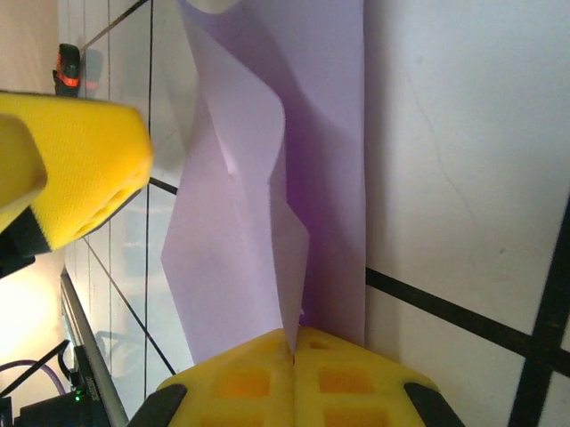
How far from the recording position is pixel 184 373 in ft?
0.225

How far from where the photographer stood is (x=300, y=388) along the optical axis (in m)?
0.062

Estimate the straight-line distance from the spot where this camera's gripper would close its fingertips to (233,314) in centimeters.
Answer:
4.7

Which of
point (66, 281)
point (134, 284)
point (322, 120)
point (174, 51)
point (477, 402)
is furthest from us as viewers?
point (66, 281)

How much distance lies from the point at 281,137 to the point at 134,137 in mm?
46

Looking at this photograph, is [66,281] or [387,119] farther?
[66,281]

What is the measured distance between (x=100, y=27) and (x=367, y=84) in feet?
0.967

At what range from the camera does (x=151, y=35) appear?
193 mm

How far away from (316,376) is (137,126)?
3.42 inches

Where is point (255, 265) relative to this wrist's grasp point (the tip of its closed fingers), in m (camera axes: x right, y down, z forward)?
(-0.012, -0.018, 0.027)

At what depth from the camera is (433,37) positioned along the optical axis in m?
0.068

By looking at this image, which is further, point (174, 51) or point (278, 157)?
point (174, 51)

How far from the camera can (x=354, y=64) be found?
0.081 meters

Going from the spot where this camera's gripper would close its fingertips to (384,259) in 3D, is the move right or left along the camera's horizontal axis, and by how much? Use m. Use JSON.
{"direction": "right", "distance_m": 0.020}

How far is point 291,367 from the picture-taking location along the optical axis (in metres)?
0.069

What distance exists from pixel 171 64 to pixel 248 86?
0.268 feet

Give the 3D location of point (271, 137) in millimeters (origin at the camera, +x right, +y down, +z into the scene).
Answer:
(-4, -24, 104)

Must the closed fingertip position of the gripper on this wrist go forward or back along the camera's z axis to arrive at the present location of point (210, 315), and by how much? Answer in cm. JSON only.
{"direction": "forward", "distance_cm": 5.7}

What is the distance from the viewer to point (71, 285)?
0.537m

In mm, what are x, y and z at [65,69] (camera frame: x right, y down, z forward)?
(-218, -147, 347)

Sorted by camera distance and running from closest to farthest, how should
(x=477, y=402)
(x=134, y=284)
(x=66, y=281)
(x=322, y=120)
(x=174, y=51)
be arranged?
(x=477, y=402), (x=322, y=120), (x=174, y=51), (x=134, y=284), (x=66, y=281)

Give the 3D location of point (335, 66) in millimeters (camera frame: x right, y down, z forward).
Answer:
(12, -37, 85)

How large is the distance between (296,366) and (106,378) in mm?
358

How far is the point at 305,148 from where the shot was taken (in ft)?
0.309

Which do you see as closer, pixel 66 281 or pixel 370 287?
pixel 370 287

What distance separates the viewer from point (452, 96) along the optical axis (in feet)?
0.214
